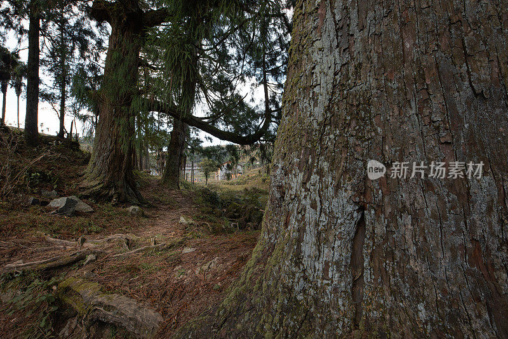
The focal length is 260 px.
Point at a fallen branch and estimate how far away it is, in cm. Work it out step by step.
Position in the image: (48, 262)
Opposite edges: (2, 271), (96, 252)
Size in the image = √((96 - 2)² + (271 - 252)²) = 96 px
Actual size ≈ 116.7 cm
Depth = focal length · actual size / size in the image = 260 · 116.7 / 96 = 316.1 cm
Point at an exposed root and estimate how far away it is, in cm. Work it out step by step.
Position in the image: (87, 242)
Opposite edges: (47, 240), (135, 238)
Size in the image = √((135 - 47)² + (240 - 238)²) = 88 px
Actual size ≈ 133.1 cm
Depth = focal length · actual size / size in the image = 260 · 133.1 / 88 = 393.2 cm
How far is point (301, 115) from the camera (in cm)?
211.5
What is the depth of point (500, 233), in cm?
155.6
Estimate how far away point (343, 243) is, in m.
1.88
